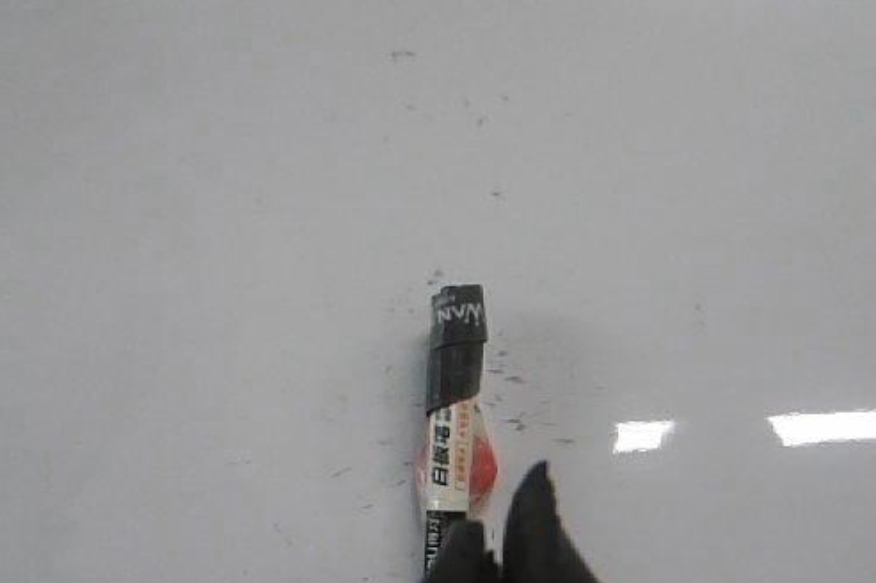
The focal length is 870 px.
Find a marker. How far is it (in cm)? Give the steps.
Location: (459, 327)
Opposite edges: (429, 425), (477, 429)
Size in the image = sqrt((477 - 429)^2 + (429 - 425)^2) = 48 px
True size: about 1.7 cm
Distance = focal length * true size / size in the image = 870 * 1.7 / 48 = 30.8 cm
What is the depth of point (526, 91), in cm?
34.8
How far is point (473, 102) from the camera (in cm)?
34.9
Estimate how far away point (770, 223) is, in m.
0.335
